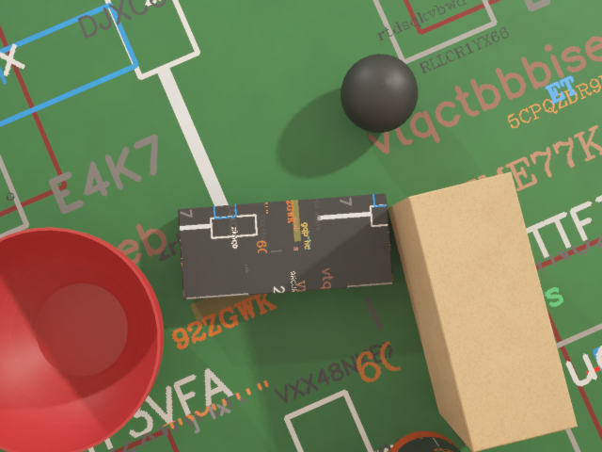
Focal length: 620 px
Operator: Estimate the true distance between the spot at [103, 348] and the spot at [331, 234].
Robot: ~19.4 cm.
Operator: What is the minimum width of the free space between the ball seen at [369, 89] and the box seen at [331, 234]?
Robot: ~4.5 cm.
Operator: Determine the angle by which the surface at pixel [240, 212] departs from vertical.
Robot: ~90°.
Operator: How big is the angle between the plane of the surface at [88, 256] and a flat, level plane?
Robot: ~50°.
